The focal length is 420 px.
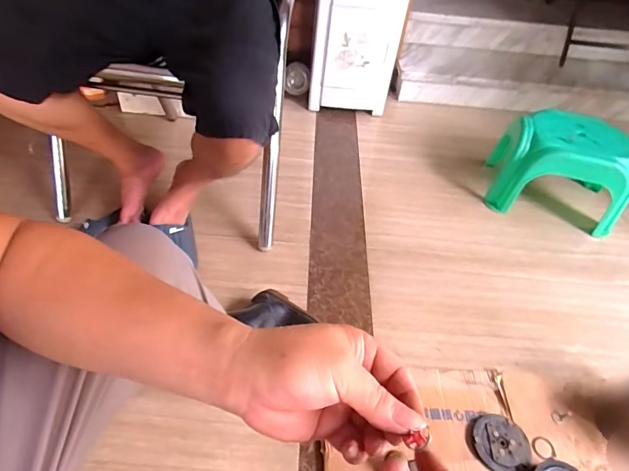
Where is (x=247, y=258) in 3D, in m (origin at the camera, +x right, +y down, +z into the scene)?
(-0.174, 0.060, 1.072)

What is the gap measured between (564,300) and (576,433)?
36.6 centimetres

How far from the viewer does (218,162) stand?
0.755 metres

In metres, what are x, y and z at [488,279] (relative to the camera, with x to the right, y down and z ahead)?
(0.449, 0.114, 1.091)

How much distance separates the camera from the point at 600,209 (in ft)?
4.444

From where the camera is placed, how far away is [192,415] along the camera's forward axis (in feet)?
2.491

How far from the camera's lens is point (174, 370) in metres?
0.276

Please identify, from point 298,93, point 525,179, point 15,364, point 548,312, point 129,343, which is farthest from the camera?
point 298,93

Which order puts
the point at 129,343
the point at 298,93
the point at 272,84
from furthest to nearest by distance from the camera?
the point at 298,93, the point at 272,84, the point at 129,343

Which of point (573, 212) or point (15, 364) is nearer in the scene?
point (15, 364)

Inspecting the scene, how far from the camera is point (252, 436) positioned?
753 millimetres

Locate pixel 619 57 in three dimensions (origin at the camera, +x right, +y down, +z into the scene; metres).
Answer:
(1.405, -0.822, 1.992)

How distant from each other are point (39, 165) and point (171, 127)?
1.463 feet

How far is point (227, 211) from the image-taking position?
117.5cm

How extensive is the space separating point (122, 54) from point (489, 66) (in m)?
1.534

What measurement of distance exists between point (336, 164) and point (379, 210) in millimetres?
257

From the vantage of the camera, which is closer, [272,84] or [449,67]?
[272,84]

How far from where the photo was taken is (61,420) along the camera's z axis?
0.350m

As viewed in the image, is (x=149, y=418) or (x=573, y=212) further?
(x=573, y=212)

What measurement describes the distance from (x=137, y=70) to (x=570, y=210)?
4.250ft

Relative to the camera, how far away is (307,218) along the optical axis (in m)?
1.191

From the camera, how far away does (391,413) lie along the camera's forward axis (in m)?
0.247

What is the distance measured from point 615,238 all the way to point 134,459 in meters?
1.387
